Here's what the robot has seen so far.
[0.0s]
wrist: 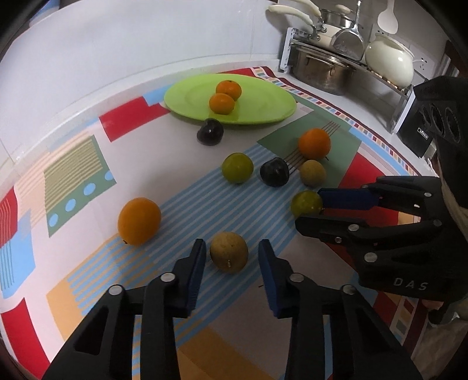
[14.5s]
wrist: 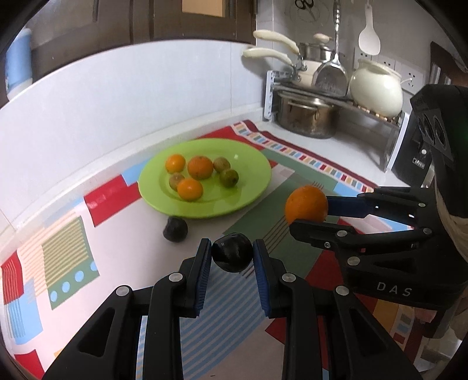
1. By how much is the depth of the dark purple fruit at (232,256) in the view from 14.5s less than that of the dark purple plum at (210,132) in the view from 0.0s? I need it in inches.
2.8
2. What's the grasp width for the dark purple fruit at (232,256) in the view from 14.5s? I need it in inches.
1.1
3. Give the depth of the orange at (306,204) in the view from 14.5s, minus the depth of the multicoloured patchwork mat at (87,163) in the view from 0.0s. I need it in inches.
-1.4
